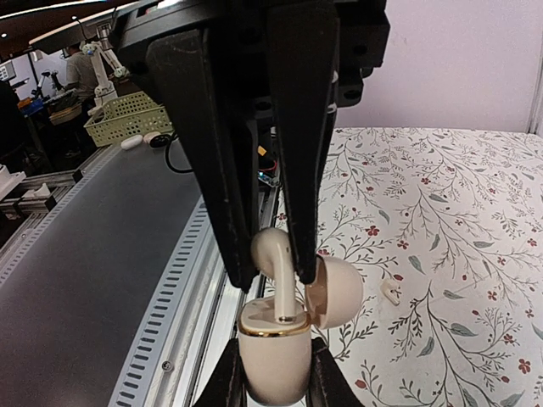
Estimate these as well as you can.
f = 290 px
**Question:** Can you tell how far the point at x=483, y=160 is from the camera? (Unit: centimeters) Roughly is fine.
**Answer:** 47 centimeters

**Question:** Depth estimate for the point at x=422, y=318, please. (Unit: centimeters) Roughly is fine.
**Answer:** 25 centimeters

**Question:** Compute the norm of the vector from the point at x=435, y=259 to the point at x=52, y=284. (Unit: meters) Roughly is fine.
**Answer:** 0.54 meters

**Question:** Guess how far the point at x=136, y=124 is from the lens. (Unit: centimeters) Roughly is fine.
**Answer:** 76 centimeters

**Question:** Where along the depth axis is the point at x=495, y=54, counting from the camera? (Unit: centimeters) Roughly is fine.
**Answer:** 52 centimeters

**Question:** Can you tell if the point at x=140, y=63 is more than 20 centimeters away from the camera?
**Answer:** no

